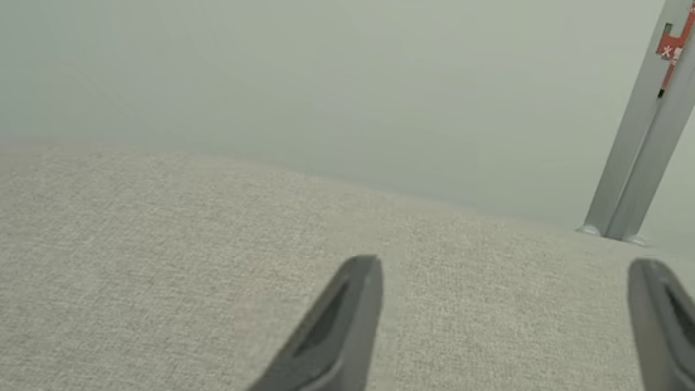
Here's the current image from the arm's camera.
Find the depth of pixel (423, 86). Looks like 72.3 centimeters.
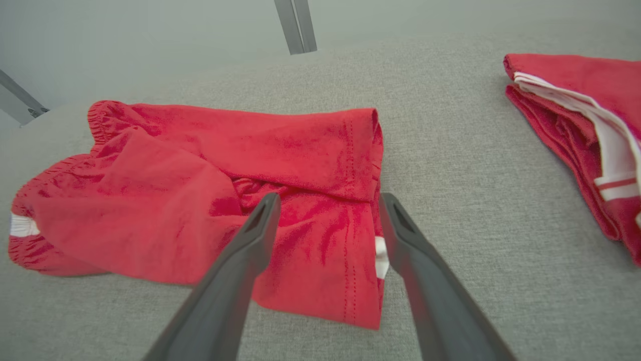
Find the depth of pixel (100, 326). Looks like 17.0 centimeters.
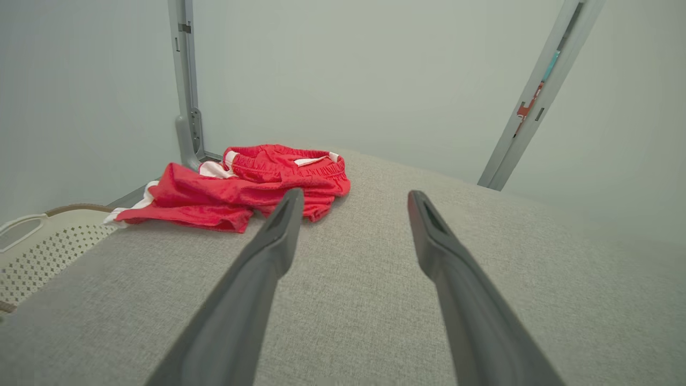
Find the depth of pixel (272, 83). Looks like 81.2 centimeters.
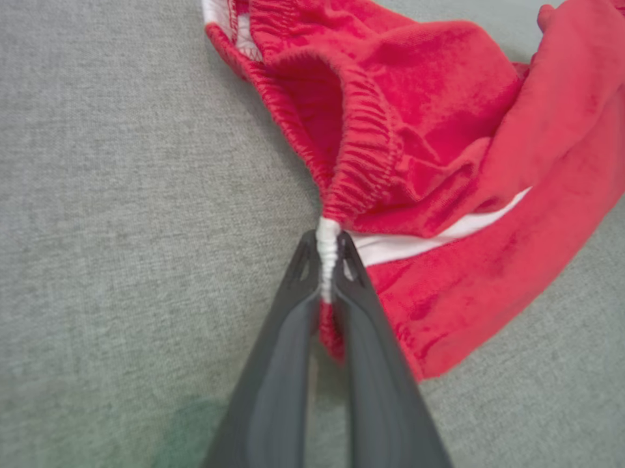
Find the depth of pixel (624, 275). Looks like 16.2 centimeters.
